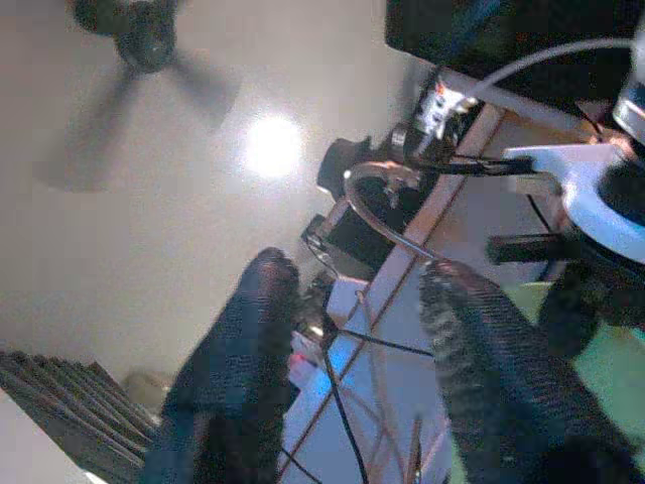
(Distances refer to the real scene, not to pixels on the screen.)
From pixel (544, 382) to pixel (465, 319) it is 1.9 centimetres.
The range from the camera to pixel (214, 407) is 6.0 centimetres.
In camera coordinates, pixel (465, 319) has a depth of 7.8 centimetres.
The camera is separated from pixel (483, 393) by 6.8 centimetres.
The actual distance between pixel (483, 393) and pixel (214, 407) is close to 4.4 centimetres.
Checking pixel (356, 406) against pixel (527, 329), the farther from the camera turns out to be pixel (356, 406).
